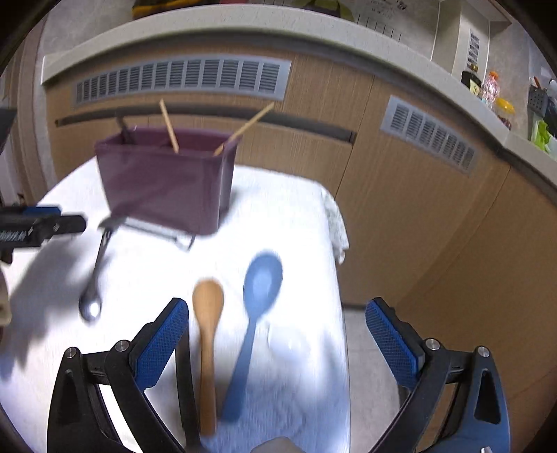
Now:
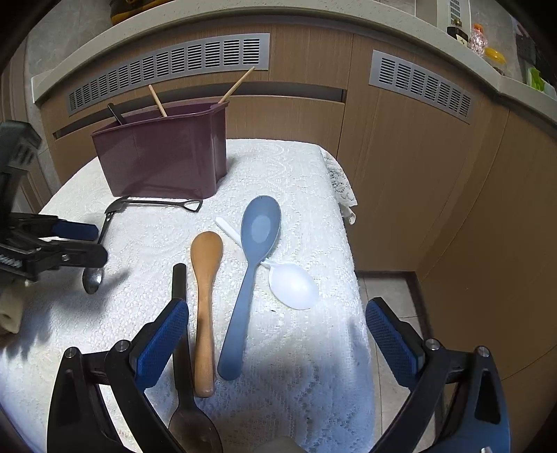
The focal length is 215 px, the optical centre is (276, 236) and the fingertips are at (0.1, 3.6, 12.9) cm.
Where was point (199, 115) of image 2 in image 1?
[212, 158]
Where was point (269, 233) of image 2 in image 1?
[270, 292]
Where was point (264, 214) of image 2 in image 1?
[266, 273]
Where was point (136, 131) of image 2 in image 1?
[143, 157]
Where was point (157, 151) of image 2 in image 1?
[162, 182]
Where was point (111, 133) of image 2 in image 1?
[115, 151]
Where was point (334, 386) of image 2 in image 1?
[319, 430]
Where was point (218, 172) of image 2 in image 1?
[221, 208]
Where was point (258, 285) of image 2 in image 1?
[257, 340]
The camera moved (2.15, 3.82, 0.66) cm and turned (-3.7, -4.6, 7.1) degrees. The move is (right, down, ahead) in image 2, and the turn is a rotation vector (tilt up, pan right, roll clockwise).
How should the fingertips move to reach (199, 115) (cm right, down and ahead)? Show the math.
Match in image 1: (212, 158)
Lens distortion: too large to triangulate
Estimated depth ~ 17.6 cm
Right of the camera ~ -7.5 cm
Down from the camera ~ -11.7 cm
Offset = (right, down, depth) - fingertips = (-7.5, -11.7, 17.6) - (0.1, 3.6, 12.9) = (-7.6, -15.3, 4.7) cm
Is that point where the fingertips would close? no
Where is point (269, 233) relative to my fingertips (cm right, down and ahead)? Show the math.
Match in image 1: (270, 292)
Lens distortion: small
With the camera's turn undone = (270, 292) rotated by (3.7, 4.6, -7.1) degrees = (293, 277)
Disparity in y = 277 - 233 = 44 px
Pixels from centre = 277 - 236 = 41 px
Depth = (focal length * move down - pixels from centre * move ahead) / disparity = (215 * 3.82 - 41 * 0.66) / 44 = (821.3 - 27.06) / 44 = 794.24 / 44 = 18.1 cm
Right of the camera = (x - centre x) * depth / focal length = (269 - 276) * 18.1 / 215 = -0.6 cm
Down from the camera = (y - centre y) * depth / focal length = (233 - 236) * 18.1 / 215 = -0.3 cm
Offset = (right, down, depth) - fingertips = (-0.6, -0.3, 18.1) - (0.1, 3.6, 12.9) = (-0.7, -3.9, 5.2) cm
Is that point where the fingertips would close? no
